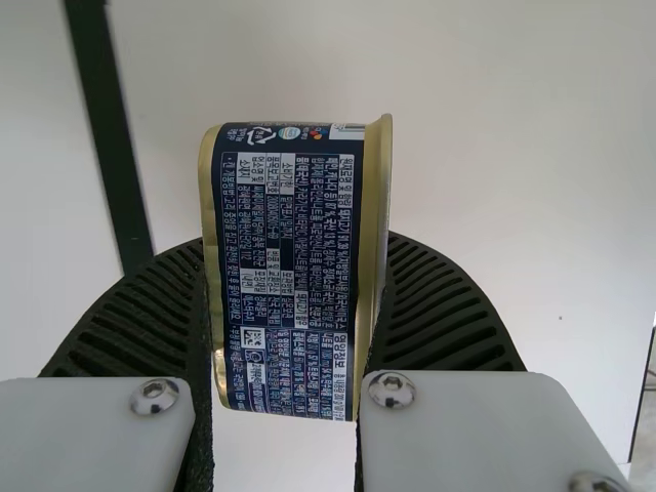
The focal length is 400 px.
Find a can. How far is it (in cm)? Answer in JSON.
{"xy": [294, 194], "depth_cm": 9.6}
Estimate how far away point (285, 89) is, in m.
0.20
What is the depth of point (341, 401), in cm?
11.0
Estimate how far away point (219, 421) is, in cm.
25.7
